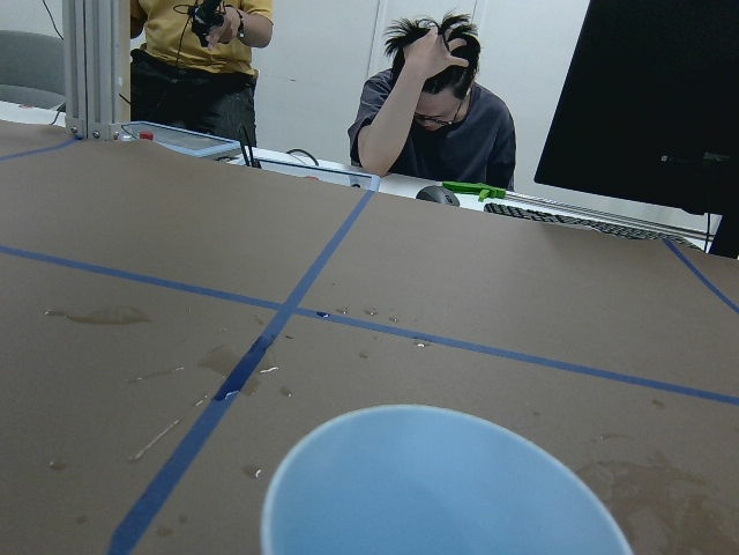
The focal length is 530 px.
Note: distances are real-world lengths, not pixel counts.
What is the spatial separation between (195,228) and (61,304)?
6.96 inches

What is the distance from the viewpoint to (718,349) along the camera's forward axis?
0.427 meters

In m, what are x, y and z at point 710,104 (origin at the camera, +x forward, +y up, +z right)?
(0.767, 0.247, 0.493)

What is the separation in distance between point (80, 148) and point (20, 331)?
482 mm

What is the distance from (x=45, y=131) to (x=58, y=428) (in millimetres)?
669

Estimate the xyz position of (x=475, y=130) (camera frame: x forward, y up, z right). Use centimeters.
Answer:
(137.1, 37.4, 27.1)

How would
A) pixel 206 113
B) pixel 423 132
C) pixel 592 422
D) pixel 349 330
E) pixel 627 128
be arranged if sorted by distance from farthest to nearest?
pixel 206 113
pixel 423 132
pixel 627 128
pixel 349 330
pixel 592 422

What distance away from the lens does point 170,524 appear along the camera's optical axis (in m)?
0.200

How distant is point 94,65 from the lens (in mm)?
703

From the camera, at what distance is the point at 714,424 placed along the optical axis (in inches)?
12.69

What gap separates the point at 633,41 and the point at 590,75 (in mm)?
69

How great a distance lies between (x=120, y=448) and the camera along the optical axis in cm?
23.2

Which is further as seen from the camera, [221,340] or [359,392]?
[221,340]

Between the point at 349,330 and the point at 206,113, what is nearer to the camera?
the point at 349,330

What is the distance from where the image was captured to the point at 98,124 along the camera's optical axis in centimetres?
73.1

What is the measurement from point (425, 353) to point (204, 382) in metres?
0.141

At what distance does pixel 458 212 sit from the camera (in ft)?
2.307

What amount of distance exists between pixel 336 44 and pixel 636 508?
2577 millimetres

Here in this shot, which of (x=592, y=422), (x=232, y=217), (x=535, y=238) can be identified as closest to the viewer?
(x=592, y=422)

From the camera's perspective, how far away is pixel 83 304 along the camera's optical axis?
338 millimetres

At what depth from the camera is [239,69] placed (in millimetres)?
1868

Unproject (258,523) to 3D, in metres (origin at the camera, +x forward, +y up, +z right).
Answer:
(0.207, -0.096, -0.043)

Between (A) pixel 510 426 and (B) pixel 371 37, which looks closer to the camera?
(A) pixel 510 426
